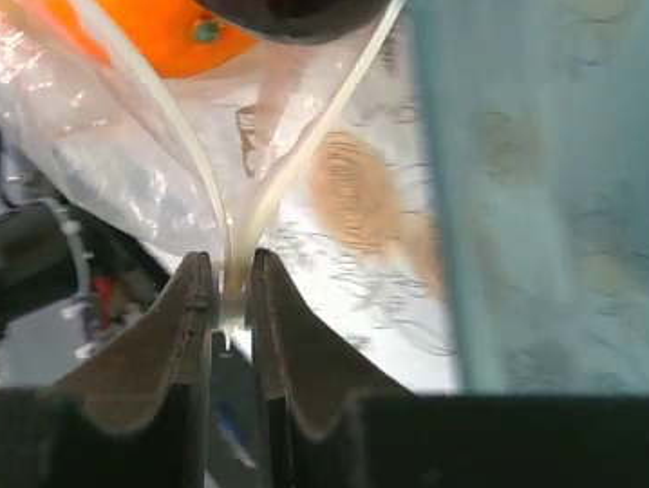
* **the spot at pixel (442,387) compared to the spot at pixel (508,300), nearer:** the spot at pixel (508,300)
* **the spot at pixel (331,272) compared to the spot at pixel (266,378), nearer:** the spot at pixel (266,378)
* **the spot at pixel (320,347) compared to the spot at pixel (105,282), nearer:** the spot at pixel (320,347)
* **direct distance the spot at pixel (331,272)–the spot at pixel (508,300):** 7.0 centimeters
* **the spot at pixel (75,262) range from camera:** 40.1 centimeters
